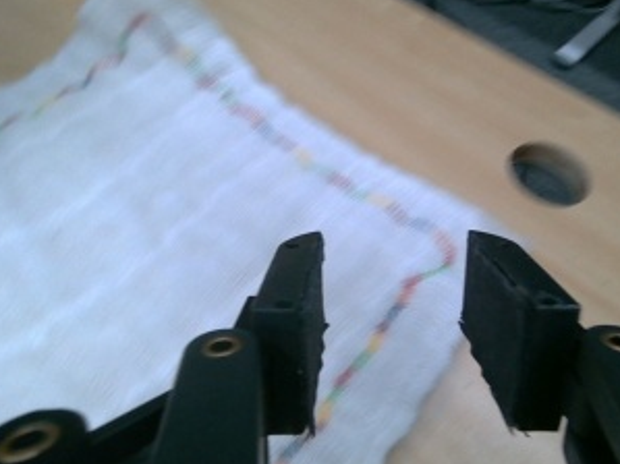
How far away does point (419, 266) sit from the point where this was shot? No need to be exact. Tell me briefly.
22 cm from the camera.
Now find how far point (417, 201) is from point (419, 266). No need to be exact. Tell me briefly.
4 cm or so.
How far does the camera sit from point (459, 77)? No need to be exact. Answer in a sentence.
I'd estimate 29 cm.
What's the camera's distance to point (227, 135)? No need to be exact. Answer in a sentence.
That's 26 cm.
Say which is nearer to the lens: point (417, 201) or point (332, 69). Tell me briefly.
Point (417, 201), by the look of it.
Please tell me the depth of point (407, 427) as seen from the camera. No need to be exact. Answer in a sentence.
Its depth is about 18 cm.
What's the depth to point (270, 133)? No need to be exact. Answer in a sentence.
It's about 26 cm away.
